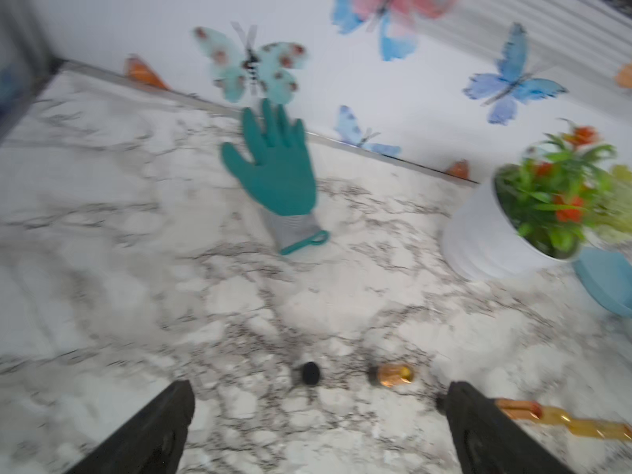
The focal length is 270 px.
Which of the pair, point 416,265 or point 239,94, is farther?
point 239,94

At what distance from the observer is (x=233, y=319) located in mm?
274

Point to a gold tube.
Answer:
[394,375]

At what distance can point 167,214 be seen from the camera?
30.3cm

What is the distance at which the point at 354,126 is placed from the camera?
0.448 m

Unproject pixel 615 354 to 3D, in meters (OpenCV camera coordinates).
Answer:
(0.463, 0.171, 0.404)

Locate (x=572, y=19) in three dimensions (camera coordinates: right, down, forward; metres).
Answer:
(0.298, -0.237, 0.311)

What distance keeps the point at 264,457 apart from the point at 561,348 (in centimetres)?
42.8

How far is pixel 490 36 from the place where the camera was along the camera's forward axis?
33.0cm

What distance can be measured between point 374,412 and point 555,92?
0.473 meters

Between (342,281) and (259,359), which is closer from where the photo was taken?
(259,359)

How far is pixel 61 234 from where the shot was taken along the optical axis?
0.264m

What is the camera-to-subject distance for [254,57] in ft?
1.193

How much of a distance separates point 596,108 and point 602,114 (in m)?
0.020

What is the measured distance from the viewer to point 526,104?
1.310 feet

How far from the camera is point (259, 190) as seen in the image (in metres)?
0.336

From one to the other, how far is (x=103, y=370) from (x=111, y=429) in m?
0.045

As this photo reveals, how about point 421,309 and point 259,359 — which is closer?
point 259,359
